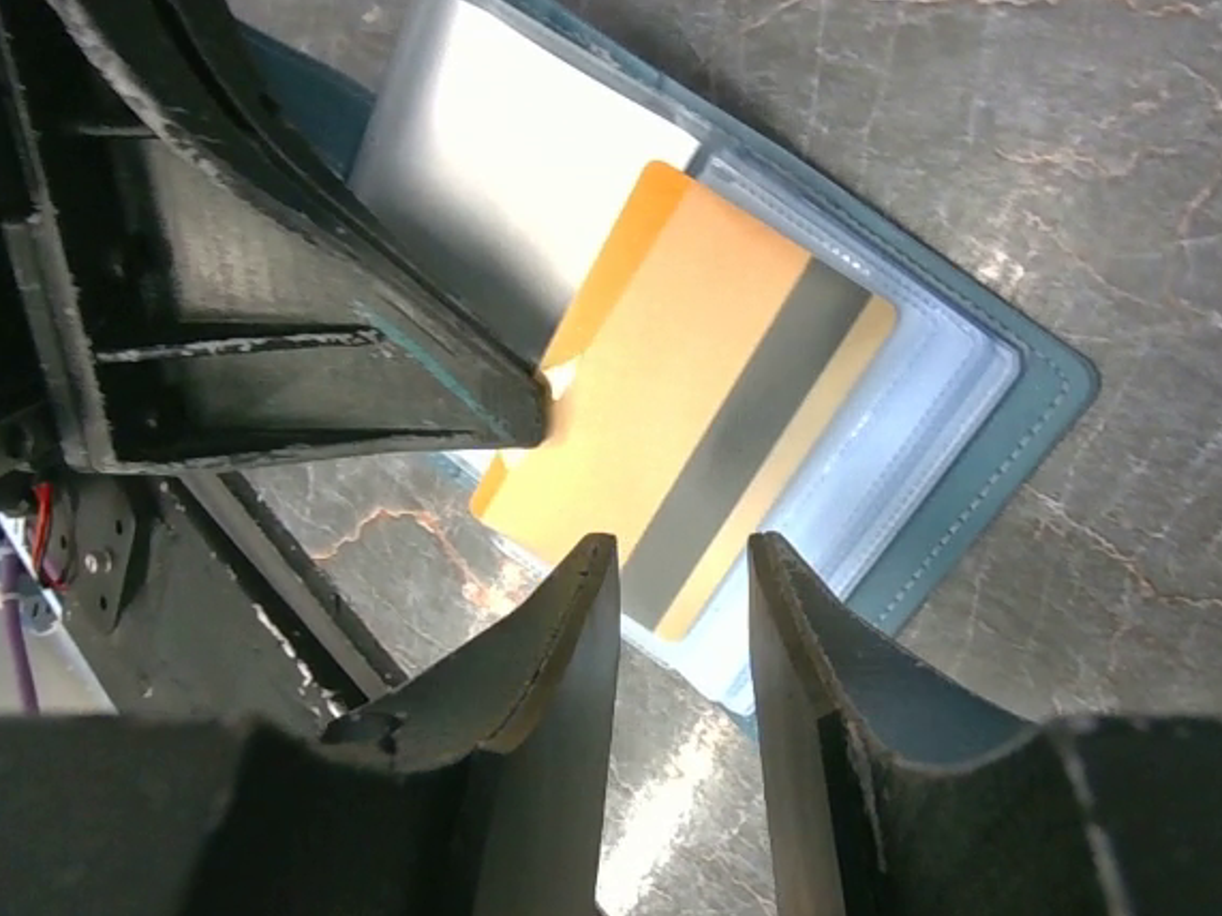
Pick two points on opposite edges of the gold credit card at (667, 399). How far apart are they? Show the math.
True size ≈ 5.4 cm
Endpoints: (557, 329), (790, 478)
Size in the image = √((790 - 557)² + (478 - 329)²) = 277 px
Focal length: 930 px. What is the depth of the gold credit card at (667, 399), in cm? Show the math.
Distance = focal length × true size / size in the image = 930 × 5.4 / 277 = 18.1 cm
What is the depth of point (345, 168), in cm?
20.6
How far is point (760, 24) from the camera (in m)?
0.18
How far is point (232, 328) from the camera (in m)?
0.17
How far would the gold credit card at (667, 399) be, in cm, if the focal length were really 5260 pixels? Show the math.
Distance = focal length × true size / size in the image = 5260 × 5.4 / 277 = 102.5 cm
